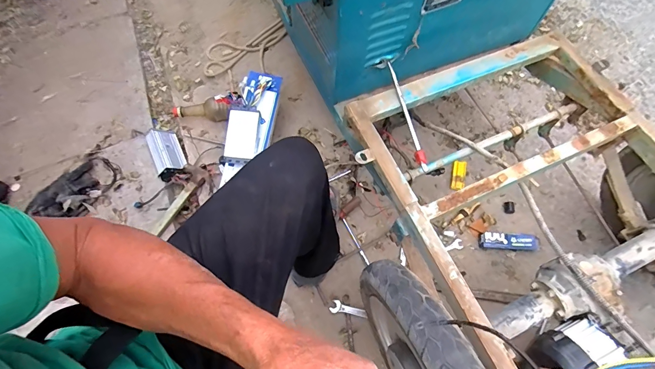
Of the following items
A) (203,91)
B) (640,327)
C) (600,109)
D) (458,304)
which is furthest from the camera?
(203,91)

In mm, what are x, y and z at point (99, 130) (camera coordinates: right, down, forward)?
(-753, -178, 1163)

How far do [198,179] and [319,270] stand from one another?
46.0cm

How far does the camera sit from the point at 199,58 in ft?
4.342

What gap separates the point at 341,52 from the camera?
768 millimetres

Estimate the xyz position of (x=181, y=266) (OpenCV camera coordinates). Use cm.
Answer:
(-13.5, 7.5, 32.6)

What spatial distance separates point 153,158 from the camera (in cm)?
108.9

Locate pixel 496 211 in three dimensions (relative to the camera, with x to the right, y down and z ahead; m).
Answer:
(0.504, 0.081, 1.050)

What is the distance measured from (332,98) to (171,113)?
0.636m

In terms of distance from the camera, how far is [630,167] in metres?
0.901

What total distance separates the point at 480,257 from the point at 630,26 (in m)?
1.175

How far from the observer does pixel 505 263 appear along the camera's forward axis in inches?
38.94

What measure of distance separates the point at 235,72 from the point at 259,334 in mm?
1183

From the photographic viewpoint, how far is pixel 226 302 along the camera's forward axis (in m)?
0.291

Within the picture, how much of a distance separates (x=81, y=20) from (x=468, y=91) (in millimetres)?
1524

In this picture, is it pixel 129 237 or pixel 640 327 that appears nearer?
pixel 129 237

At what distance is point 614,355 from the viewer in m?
0.622

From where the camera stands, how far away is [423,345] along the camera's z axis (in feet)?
1.696

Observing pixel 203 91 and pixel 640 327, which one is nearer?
pixel 640 327

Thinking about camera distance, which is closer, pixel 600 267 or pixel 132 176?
pixel 600 267

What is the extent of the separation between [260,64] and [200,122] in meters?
0.332

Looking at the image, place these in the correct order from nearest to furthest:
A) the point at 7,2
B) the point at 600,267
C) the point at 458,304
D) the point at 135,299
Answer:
the point at 135,299 → the point at 458,304 → the point at 600,267 → the point at 7,2

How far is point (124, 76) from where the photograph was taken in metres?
1.355
